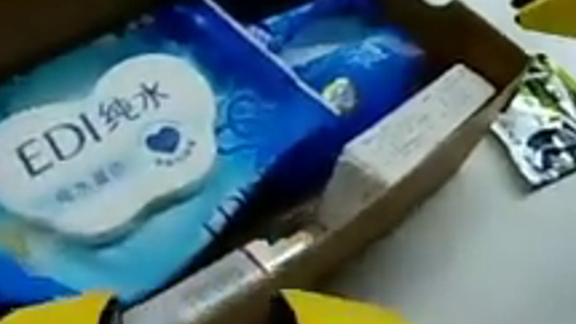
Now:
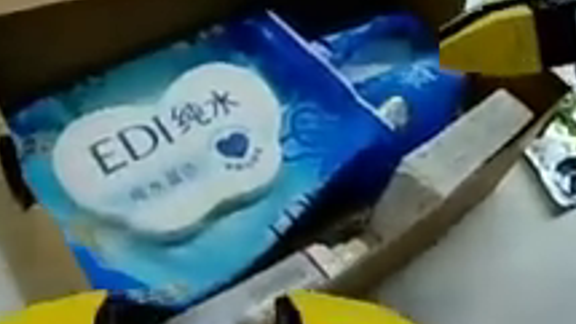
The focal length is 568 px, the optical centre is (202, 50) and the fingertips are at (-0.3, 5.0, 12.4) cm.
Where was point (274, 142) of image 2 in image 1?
[208, 134]
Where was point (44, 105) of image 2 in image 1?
out of view
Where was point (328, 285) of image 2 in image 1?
[270, 282]
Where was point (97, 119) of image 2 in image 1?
[24, 119]
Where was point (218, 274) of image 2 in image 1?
[150, 276]
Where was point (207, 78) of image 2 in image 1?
[137, 71]
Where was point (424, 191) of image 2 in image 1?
[368, 179]
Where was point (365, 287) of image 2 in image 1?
[319, 283]
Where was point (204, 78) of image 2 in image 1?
[134, 71]
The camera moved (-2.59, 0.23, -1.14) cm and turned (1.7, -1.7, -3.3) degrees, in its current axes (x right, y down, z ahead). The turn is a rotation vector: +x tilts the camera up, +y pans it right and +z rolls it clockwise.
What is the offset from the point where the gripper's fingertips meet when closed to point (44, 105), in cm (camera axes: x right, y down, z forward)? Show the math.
Match in image 1: out of view, so can't triangulate
Estimated depth ~ 25.5 cm
Right of the camera ~ -7.3 cm
Down from the camera ~ 2.6 cm
Offset = (right, down, depth) - fingertips = (-7.3, 2.6, 25.5) - (-0.3, 5.0, 12.4) = (-7.0, -2.4, 13.1) cm
Would the fingertips close on that exact spot? no
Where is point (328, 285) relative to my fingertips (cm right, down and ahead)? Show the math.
Match in image 1: (270, 282)
Lens distortion: too large to triangulate
Estimated depth ~ 18.9 cm
Right of the camera ~ 4.5 cm
Down from the camera ~ 8.5 cm
Offset = (right, down, depth) - fingertips = (4.5, 8.5, 18.9) - (-0.3, 5.0, 12.4) = (4.8, 3.5, 6.5) cm
Would the fingertips close on that exact spot? no
